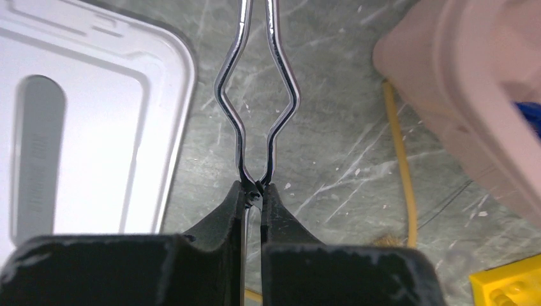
Query: Tell me how far into the scene point column 528, row 157 sits, measured from the camera. No need to be exact. Reply in plain English.
Result: The image puts point column 528, row 157 at a depth of 0.10 metres.
Query: Tell me how far into the scene point column 282, row 36 sits, measured from the camera. No need to be exact. Reply in plain English.
Result: The estimated depth of point column 282, row 36 from the camera is 0.22 metres.
Query: What's the depth of point column 389, row 106 in this frame? No need to be exact. Reply in plain English.
Result: The distance between the lens and point column 389, row 106 is 0.24 metres.
Query: Give me the depth of point column 320, row 94. No need to be exact. Reply in plain English.
Result: From the look of it, point column 320, row 94 is 0.24 metres from the camera.
Query: point column 388, row 192 vs point column 220, row 27, which is further away
Reply in plain English.
Result: Between point column 388, row 192 and point column 220, row 27, the object deeper in the scene is point column 388, row 192.
Query: depth from camera for point column 100, row 183
No need to be exact. Reply in plain English.
Result: Relative to the camera, point column 100, row 183 sits at a depth of 0.24 metres.
